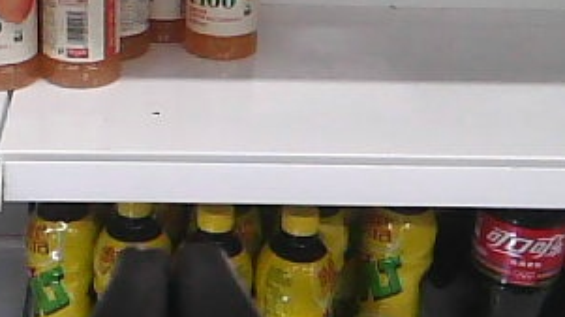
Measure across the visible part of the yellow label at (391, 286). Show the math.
Real span ≈ 5.5 cm
Edge pixels: (360, 280), (419, 292)
Span in pixels = √((419 - 360)² + (292 - 280)²) = 60 px
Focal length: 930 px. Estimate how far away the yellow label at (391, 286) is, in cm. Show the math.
Distance = focal length · real span / span in pixels = 930 · 5.5 / 60 = 85.2 cm
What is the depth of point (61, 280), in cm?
80.6
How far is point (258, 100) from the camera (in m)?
0.725
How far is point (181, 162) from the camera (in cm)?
63.2
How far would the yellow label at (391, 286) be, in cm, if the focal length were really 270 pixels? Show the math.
Distance = focal length · real span / span in pixels = 270 · 5.5 / 60 = 24.8 cm
